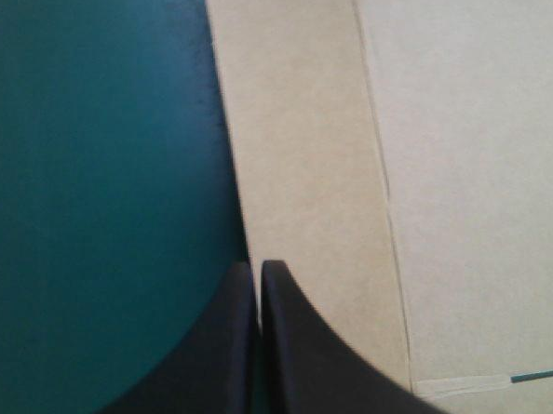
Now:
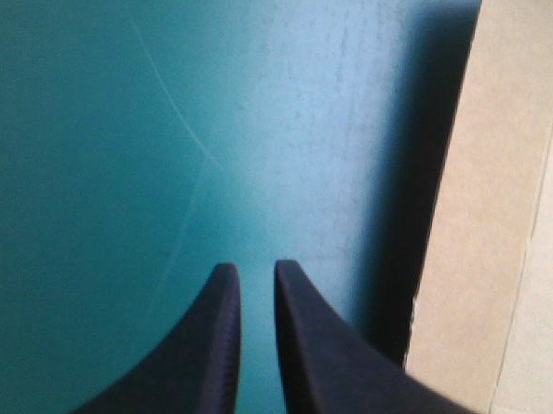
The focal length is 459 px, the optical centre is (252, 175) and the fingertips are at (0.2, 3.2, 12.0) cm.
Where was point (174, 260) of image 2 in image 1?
[46, 345]
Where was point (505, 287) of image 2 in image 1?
[375, 259]
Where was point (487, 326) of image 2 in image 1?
[369, 307]
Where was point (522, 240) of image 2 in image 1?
[379, 205]
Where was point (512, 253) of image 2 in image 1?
[370, 223]
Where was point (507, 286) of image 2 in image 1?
[379, 257]
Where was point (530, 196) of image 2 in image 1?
[369, 159]
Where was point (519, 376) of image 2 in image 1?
[429, 343]
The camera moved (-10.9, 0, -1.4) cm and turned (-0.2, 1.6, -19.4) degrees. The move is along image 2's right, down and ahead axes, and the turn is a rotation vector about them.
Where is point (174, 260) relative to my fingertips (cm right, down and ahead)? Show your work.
Same point in image 1: (46, 345)
Lens distortion: small
With the camera's turn undone = (46, 345) rotated by (0.2, -1.6, 19.4) degrees = (-15, 264)
Parallax in x = -15 − 174 = -189 px
Pixels from centre = -15 − 252 = -267 px
Depth = (focal length × move right − pixels from centre × move ahead) / parallax = (459 × (-10.9) − (-267) × (-1.4)) / (-189) = (-5003.1 − 373.8) / (-189) = -5376.9 / (-189) = 28.4 cm
Right of the camera = (x − centre x) × depth / focal length = (174 − 252) × 28.4 / 459 = -4.8 cm
Down from the camera = (y − centre y) × depth / focal length = (260 − 175) × 28.4 / 459 = 5.3 cm
From the fingertips = (right, down, depth) − fingertips = (-4.8, 5.3, 28.4) − (0.2, 3.2, 12.0) = (-5.0, 2.1, 16.4) cm
Is that point where the fingertips would close? no
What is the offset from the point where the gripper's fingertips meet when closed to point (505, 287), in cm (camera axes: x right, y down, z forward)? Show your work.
Same point in image 1: (375, 259)
Lens distortion: small
With the camera's turn undone = (375, 259) rotated by (0.2, -1.6, 19.4) degrees = (327, 291)
Parallax in x = 327 − 505 = -178 px
Pixels from centre = 327 − 252 = 75 px
Depth = (focal length × move right − pixels from centre × move ahead) / parallax = (459 × (-10.9) − 75 × (-1.4)) / (-178) = (-5003.1 − (-105)) / (-178) = -4898.1 / (-178) = 27.5 cm
Right of the camera ≈ 14.9 cm
Down from the camera ≈ 6.6 cm
From the fingertips = (right, down, depth) − fingertips = (14.9, 6.6, 27.5) − (0.2, 3.2, 12.0) = (14.7, 3.4, 15.5) cm
Is that point where the fingertips would close? no
